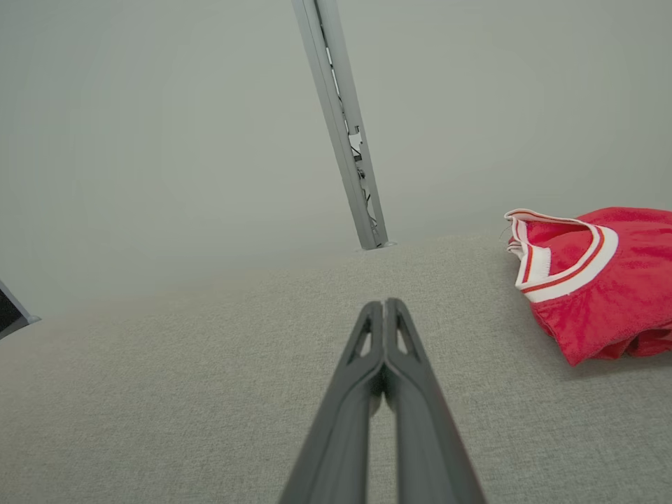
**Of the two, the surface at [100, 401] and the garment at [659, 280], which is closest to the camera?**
garment at [659, 280]

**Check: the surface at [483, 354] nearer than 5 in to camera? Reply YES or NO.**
NO

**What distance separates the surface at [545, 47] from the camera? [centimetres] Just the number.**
60.1

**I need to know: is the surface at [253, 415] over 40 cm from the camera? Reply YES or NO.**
NO

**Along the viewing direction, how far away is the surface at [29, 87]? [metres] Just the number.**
0.774

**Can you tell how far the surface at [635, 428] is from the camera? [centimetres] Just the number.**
17.9

